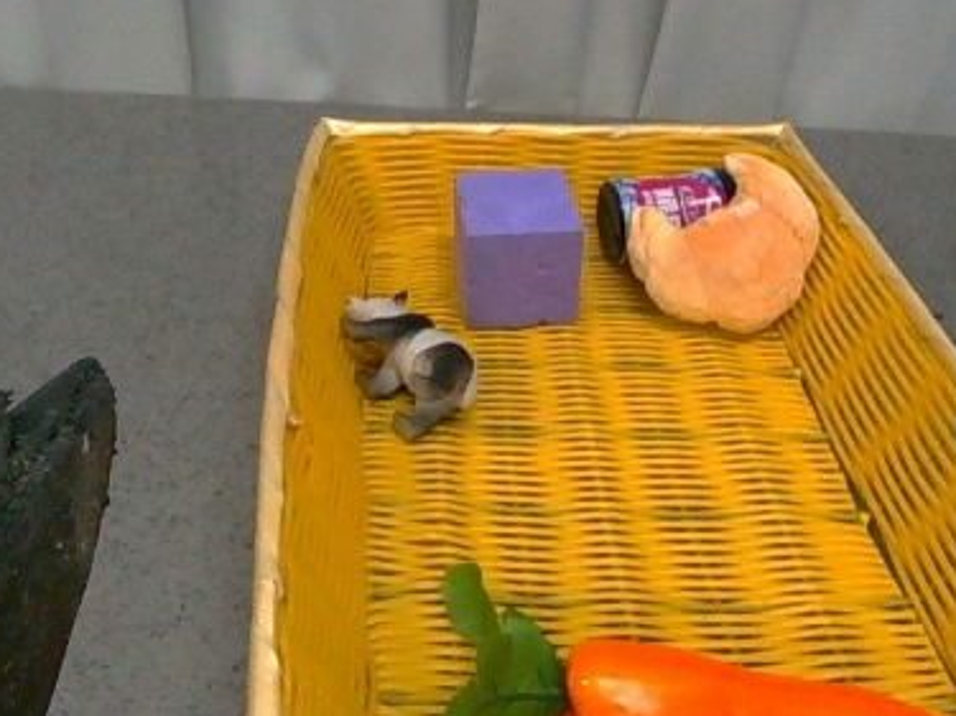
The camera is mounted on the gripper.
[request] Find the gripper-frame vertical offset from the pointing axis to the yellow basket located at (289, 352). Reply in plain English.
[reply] The TCP, moving up or down in gripper coordinates to center on the yellow basket located at (289, 352), needs to go 0.189 m down.
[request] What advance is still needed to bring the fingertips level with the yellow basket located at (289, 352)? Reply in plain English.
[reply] The forward offset of the yellow basket located at (289, 352) from the gripper's fingertips along the gripper's pointing direction is 0.250 m.
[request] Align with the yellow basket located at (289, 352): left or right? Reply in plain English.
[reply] Relative to the gripper, the yellow basket located at (289, 352) is on the left.
